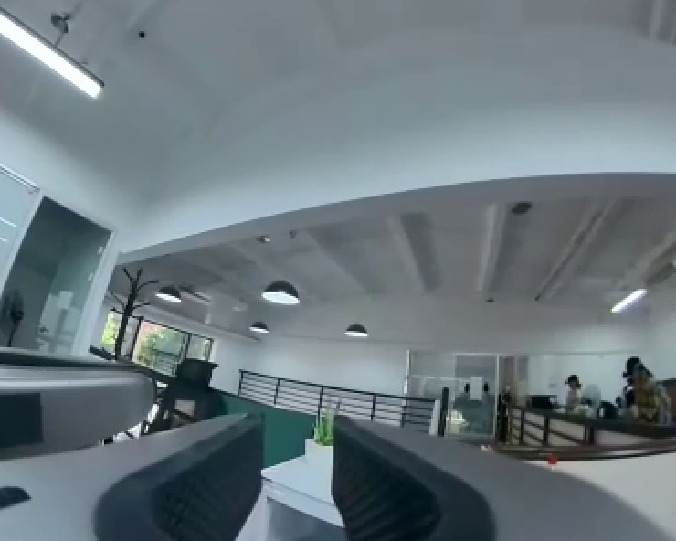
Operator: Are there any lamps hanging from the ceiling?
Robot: Yes, there are.
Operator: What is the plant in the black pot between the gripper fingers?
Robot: The pot is white, not black, and it holds a small green plant with upright, pointed leaves.
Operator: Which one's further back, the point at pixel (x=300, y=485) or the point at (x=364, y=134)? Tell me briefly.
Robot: Looks like the point at (x=364, y=134).
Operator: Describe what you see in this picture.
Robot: A wide-angle view past two dark gripper fingers shows a bright office-like space with a white beamed ceiling, dome lamps, black railings, a small potted plant and people in the background on the right.
